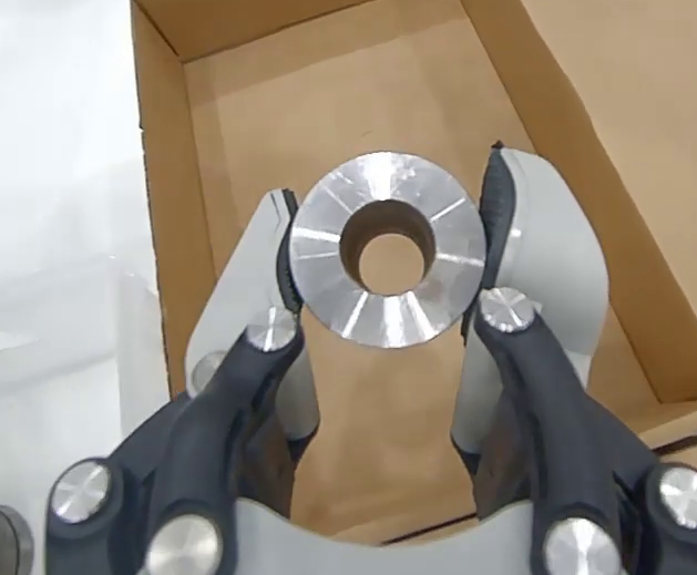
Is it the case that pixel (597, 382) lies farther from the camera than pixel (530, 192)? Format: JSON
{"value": true}
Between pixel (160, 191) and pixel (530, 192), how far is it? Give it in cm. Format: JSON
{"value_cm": 22.0}
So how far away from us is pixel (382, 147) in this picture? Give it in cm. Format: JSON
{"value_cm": 31.7}
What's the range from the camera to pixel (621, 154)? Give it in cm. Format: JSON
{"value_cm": 22.0}
